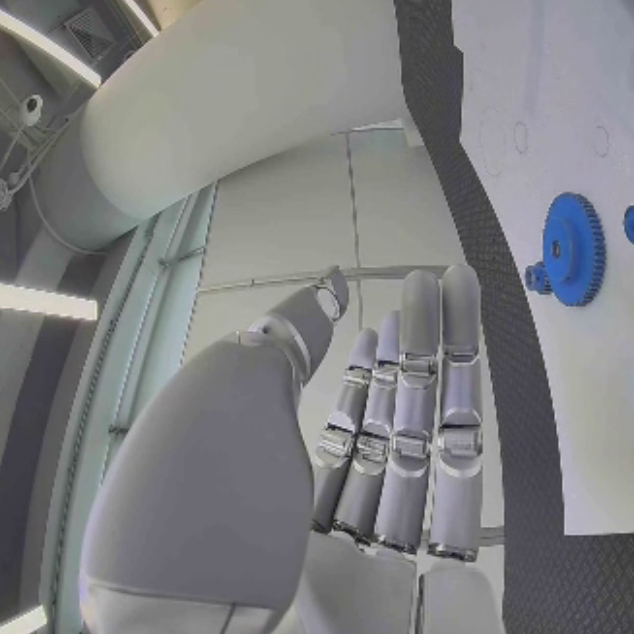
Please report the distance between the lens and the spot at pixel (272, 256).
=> 1.551 m.
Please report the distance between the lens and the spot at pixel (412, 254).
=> 1.330 m.
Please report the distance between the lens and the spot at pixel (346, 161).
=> 1.513 m.
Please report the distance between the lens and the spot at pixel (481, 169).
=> 0.277 m.
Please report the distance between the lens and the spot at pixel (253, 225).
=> 1.648 m.
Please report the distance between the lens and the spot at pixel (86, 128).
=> 1.070 m.
